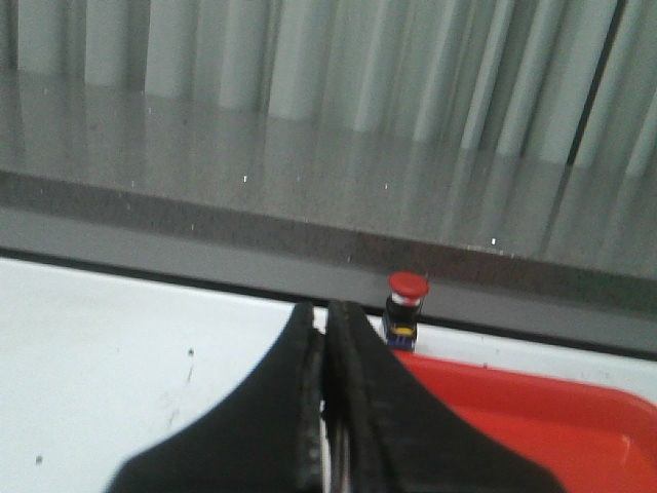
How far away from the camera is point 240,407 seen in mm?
74

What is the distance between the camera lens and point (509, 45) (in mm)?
1049

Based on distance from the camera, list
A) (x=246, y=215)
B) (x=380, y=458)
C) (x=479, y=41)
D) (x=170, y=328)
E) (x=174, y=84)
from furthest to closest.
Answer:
1. (x=174, y=84)
2. (x=479, y=41)
3. (x=246, y=215)
4. (x=170, y=328)
5. (x=380, y=458)

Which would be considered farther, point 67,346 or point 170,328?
point 170,328

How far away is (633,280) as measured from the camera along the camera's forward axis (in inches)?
20.65

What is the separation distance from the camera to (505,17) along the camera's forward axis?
1.006 metres

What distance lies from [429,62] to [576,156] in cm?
39.4

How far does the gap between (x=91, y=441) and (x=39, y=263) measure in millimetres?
292

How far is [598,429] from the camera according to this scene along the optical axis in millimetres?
427

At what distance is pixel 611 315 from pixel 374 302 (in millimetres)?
256

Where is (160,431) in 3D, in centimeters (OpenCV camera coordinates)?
(-11.8, 14.5, 35.4)

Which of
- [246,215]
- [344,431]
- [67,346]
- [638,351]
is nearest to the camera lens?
[344,431]

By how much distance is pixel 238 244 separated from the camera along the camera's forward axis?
54.3 cm

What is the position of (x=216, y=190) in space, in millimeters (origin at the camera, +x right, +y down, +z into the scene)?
(-129, -38, 574)

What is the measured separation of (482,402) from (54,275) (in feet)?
1.458

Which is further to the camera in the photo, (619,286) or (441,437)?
(619,286)

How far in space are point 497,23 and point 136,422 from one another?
38.04 inches

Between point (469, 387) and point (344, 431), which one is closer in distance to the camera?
point (344, 431)

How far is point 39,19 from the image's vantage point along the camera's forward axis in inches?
42.48

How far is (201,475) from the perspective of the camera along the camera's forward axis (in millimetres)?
57

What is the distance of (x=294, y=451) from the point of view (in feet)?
0.205

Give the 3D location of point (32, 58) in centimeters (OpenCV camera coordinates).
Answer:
(-66.0, -36.8, 112.7)

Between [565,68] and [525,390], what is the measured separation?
2.720 feet
